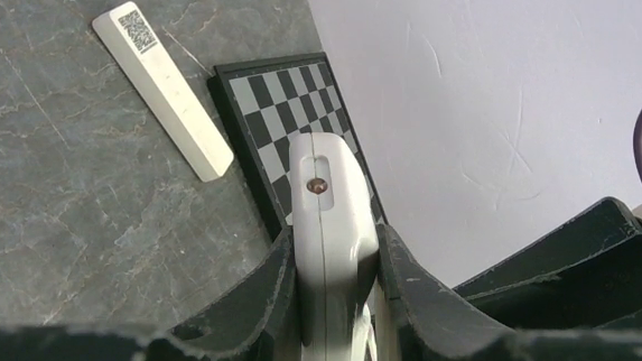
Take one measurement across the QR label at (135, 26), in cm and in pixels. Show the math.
Actual span ≈ 2.7 cm
Edge pixels: (127, 14), (149, 47)
Span in pixels = √((149 - 127)² + (47 - 14)²) = 40 px
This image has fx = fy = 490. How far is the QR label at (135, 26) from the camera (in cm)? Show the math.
Depth = focal length · actual span / span in pixels = 490 · 2.7 / 40 = 33.1 cm
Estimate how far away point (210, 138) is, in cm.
40.4
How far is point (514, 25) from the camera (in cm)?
73.4
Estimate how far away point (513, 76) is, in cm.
74.4
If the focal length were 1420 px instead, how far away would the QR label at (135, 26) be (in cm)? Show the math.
Depth = focal length · actual span / span in pixels = 1420 · 2.7 / 40 = 95.9 cm
